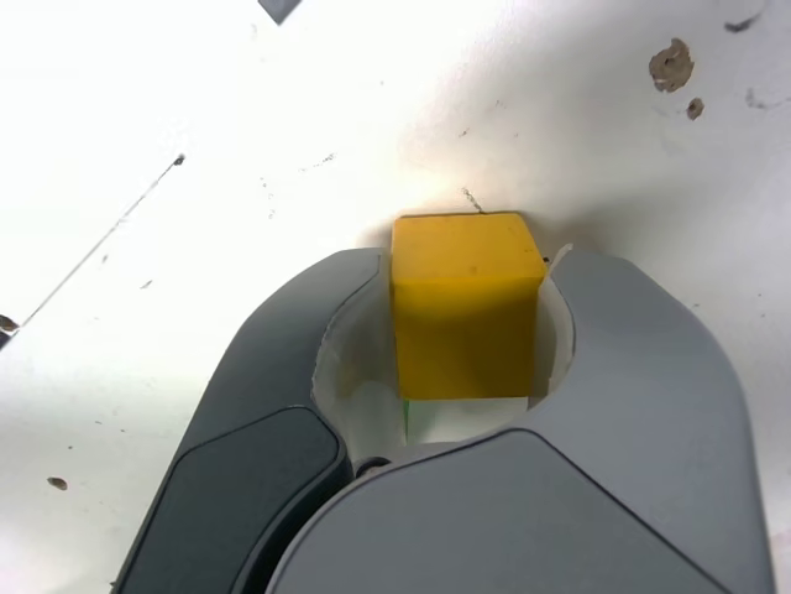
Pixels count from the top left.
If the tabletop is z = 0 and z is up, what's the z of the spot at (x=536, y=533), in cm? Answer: 11.7 centimetres
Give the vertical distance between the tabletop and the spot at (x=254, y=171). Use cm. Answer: 0.0 centimetres
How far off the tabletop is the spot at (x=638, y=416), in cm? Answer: 10.0 centimetres
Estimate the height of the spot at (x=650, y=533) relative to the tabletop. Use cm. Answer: 11.7 centimetres
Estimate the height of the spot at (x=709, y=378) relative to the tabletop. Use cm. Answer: 9.3 centimetres
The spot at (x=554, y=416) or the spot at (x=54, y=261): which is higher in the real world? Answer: the spot at (x=554, y=416)
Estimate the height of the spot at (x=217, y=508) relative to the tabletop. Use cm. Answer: 11.1 centimetres
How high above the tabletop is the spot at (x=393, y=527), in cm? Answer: 11.6 centimetres
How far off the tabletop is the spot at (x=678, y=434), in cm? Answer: 10.4 centimetres
